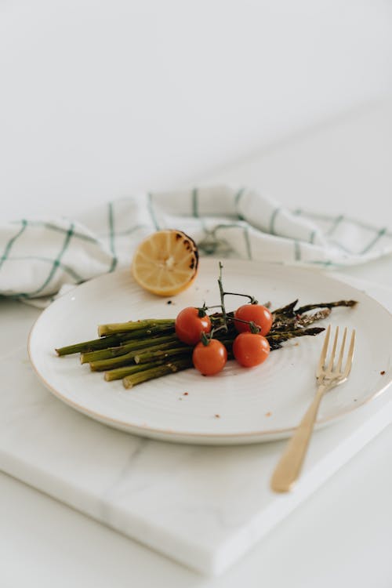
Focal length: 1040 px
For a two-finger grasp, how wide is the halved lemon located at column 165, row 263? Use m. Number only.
0.056

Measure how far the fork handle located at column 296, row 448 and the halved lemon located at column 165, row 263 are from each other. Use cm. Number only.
30.0

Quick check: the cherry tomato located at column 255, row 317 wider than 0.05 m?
No.

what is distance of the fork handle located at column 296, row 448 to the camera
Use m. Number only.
0.647

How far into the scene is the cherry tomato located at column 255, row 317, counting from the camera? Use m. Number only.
0.791

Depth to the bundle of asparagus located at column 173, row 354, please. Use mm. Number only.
776

